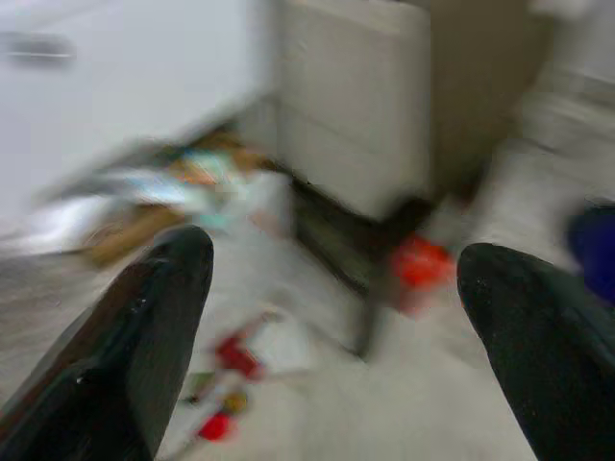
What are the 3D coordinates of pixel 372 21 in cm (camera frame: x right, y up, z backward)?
(5.0, 16.7, -31.0)

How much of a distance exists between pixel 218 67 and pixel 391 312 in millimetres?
702

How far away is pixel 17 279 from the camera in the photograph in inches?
12.12

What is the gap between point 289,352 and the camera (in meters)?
0.84

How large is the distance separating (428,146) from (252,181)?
0.784 feet

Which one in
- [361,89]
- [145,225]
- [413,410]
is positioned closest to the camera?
[361,89]

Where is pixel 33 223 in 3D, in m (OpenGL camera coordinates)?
(-0.234, 0.007, -0.330)

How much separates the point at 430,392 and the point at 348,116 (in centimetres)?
65.1

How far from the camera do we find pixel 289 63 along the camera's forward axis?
417 millimetres

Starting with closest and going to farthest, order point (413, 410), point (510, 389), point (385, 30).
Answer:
1. point (510, 389)
2. point (385, 30)
3. point (413, 410)

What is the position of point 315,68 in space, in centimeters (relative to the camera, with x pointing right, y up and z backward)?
(0.6, 16.3, -39.2)

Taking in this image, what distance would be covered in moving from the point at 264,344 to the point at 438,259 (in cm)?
42.5

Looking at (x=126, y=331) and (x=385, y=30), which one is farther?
(x=385, y=30)

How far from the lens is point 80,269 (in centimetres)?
33.9

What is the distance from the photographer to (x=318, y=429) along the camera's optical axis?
2.574 ft

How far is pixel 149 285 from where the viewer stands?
0.07 metres

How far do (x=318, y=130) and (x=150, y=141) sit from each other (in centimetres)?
18.2

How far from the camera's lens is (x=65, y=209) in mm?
349

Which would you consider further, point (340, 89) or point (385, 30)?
point (340, 89)

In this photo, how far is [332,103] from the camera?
1.325 ft

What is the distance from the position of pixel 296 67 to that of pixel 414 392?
2.271 ft

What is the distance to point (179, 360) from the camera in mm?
82

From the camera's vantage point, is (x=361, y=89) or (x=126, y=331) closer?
(x=126, y=331)
